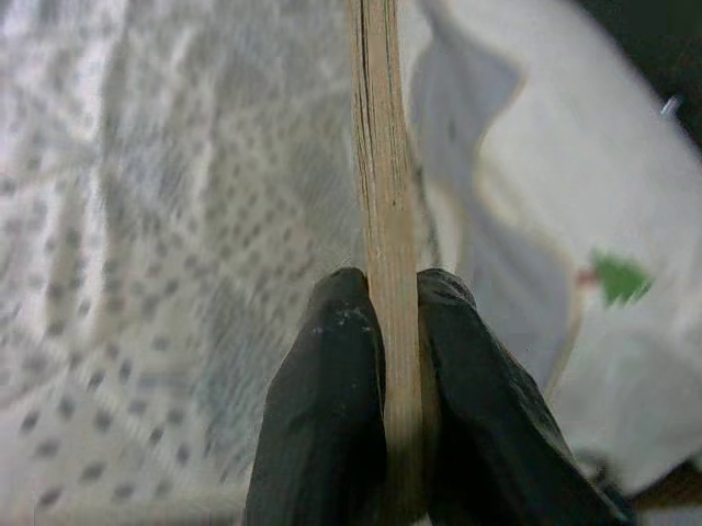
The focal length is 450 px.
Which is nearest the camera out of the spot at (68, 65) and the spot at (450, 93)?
That's the spot at (68, 65).
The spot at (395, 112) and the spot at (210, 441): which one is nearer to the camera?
The spot at (395, 112), it seems.
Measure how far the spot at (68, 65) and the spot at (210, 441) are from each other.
I'd say 11 in.
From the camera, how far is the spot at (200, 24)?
Roughly 16 in.
